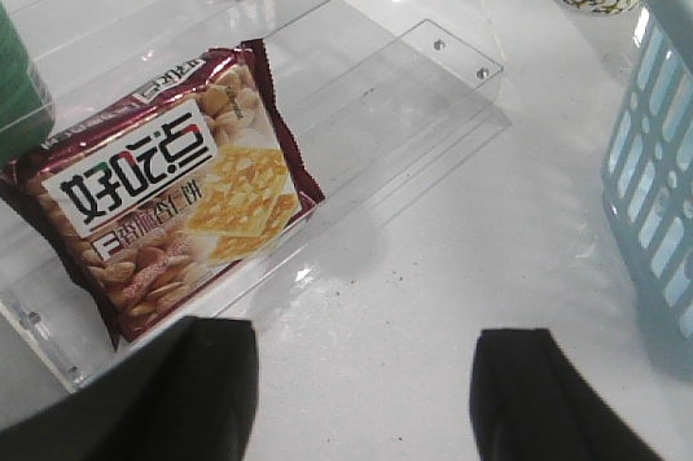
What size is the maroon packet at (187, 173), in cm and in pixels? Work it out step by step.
True size ≈ 13.6 cm
Edge pixels: (61, 258), (278, 113)
Apparent size = sqrt((278 - 61)^2 + (258 - 113)^2) = 261 px
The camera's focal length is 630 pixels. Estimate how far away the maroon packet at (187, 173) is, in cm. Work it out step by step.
Distance from the camera = focal length * true size / apparent size = 630 * 13.6 / 261 = 32.8 cm
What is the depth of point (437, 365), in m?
0.37
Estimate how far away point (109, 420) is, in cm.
7.9
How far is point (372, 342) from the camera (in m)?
0.38
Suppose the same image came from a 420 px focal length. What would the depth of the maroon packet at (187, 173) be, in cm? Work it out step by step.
Distance from the camera = focal length * true size / apparent size = 420 * 13.6 / 261 = 21.9 cm
